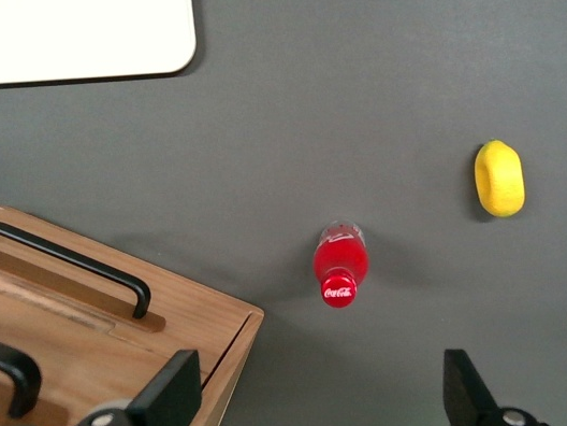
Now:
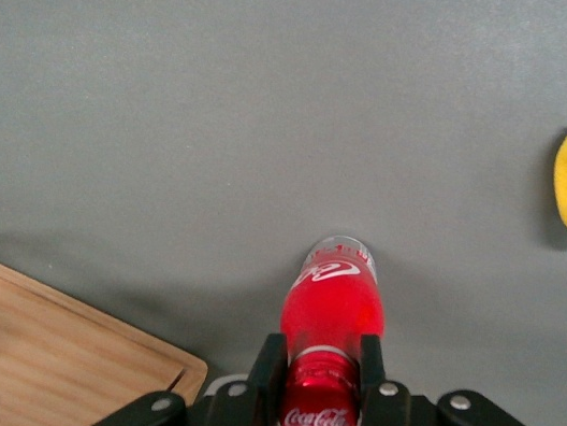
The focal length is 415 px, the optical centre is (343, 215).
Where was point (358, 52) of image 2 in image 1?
[346, 106]
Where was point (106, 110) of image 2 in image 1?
[190, 153]
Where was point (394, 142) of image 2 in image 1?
[372, 161]
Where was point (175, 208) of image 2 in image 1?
[237, 211]
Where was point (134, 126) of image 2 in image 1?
[208, 162]
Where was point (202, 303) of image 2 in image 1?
[257, 271]
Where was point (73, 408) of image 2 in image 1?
[202, 326]
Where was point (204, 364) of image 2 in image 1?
[261, 310]
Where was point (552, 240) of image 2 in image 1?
[477, 215]
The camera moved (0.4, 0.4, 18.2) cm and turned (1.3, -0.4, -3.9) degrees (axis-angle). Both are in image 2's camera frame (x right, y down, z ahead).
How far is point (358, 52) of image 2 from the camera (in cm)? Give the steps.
Same point in image 1: (346, 106)
Lens distortion: small
With the camera's turn undone = (346, 106) rotated by (-1.3, 0.4, 3.9) degrees = (356, 117)
Parallax in y = 117 - 52 = 65 px
Pixels from centre = 117 - 215 = -98 px
Depth = (focal length · move down - pixels from centre · move ahead) / parallax = (415 · 0.4 - (-98) · 18.2) / 65 = (166 - (-1783.6)) / 65 = 1949.6 / 65 = 30.0 cm
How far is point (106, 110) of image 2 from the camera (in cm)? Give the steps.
Same point in image 1: (190, 153)
Lens distortion: small
With the camera's turn undone = (190, 153) rotated by (-1.3, 0.4, 3.9) degrees = (198, 153)
Parallax in x = 198 - 106 = 92 px
Pixels from centre = 198 - 343 = -145 px
Depth = (focal length · move right - pixels from centre · move ahead) / parallax = (415 · 0.4 - (-145) · 18.2) / 92 = (166 - (-2639)) / 92 = 2805 / 92 = 30.5 cm
